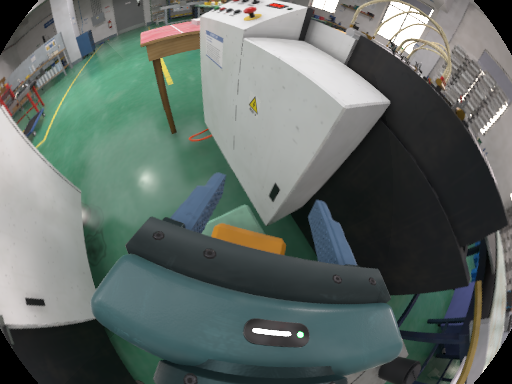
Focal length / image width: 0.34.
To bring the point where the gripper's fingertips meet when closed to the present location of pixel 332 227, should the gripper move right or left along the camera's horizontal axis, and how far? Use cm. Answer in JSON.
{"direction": "right", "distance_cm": 4.2}

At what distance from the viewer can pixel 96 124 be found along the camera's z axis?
4.128 ft

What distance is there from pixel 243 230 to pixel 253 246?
0.041 m

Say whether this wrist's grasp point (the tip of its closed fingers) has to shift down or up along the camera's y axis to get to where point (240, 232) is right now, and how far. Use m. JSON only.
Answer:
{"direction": "down", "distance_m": 0.079}

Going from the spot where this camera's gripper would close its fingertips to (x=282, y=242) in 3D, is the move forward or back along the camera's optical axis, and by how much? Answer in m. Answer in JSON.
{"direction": "forward", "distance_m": 0.204}

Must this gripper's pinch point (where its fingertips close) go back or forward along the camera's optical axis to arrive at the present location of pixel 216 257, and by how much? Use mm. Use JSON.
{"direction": "back", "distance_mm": 96}

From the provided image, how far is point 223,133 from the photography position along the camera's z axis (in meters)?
0.830

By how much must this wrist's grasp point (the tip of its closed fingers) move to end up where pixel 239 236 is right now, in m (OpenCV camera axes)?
(-0.045, 0.086, 0.196)

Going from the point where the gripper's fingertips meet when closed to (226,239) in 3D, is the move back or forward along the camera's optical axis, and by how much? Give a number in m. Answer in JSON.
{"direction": "forward", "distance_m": 0.189}

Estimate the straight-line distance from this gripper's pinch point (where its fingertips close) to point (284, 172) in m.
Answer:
0.346

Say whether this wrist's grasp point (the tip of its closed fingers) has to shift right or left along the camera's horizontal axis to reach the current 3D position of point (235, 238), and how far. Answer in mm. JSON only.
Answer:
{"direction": "left", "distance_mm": 53}

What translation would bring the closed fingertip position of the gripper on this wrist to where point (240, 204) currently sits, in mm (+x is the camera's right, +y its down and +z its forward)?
(-110, 75, 949)

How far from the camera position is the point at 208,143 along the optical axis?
1.289 metres

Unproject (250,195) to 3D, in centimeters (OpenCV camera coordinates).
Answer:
(-2.7, 1.7, 84.7)

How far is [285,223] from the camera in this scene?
108.5cm

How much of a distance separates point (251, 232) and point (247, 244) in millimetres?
30

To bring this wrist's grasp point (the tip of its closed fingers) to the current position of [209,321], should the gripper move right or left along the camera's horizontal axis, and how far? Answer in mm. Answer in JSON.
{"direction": "left", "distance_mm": 24}

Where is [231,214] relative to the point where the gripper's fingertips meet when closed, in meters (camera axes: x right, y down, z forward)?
(-0.071, 0.050, 0.267)

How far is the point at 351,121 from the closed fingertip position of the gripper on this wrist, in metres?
0.264

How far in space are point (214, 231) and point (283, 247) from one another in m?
0.149
